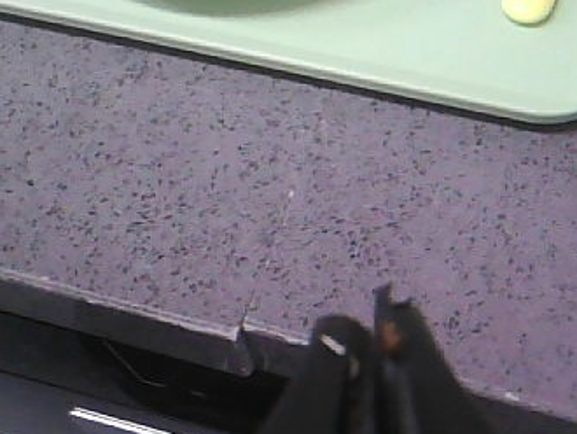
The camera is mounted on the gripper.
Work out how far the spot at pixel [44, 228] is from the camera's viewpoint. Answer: 33.7 cm.
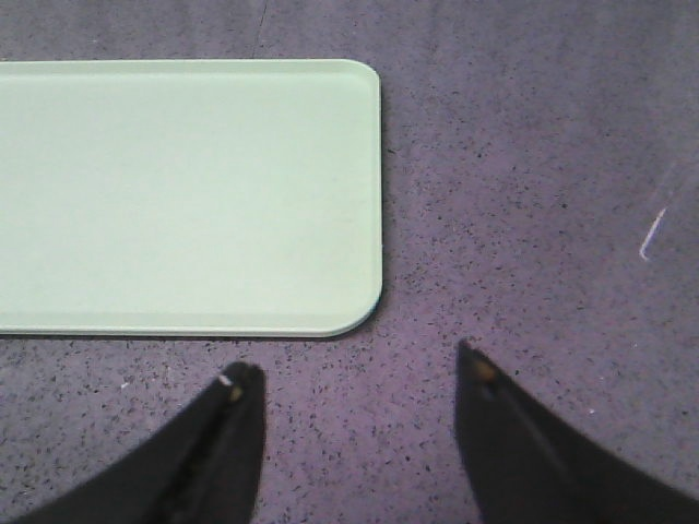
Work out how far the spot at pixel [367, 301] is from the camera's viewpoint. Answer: 30.2 cm.
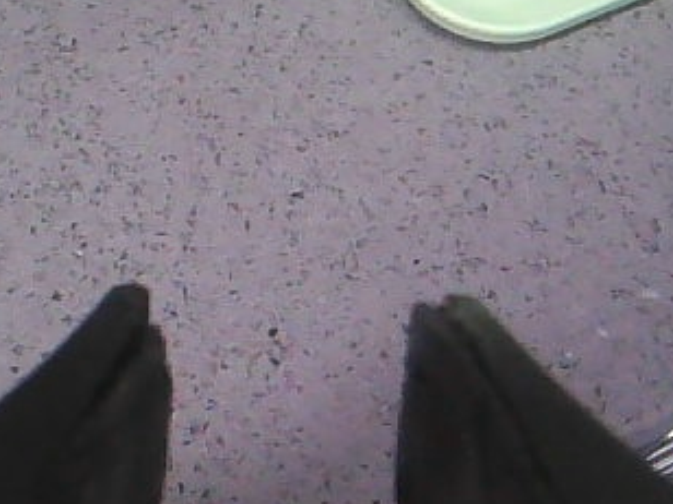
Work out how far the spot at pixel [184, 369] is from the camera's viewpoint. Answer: 28.6 cm.
